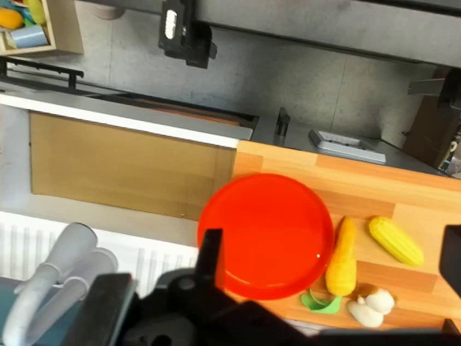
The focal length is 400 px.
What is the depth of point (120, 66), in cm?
112.1
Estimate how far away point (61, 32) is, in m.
0.974
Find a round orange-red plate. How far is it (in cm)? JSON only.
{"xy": [267, 235], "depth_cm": 56.3}
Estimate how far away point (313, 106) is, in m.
1.145
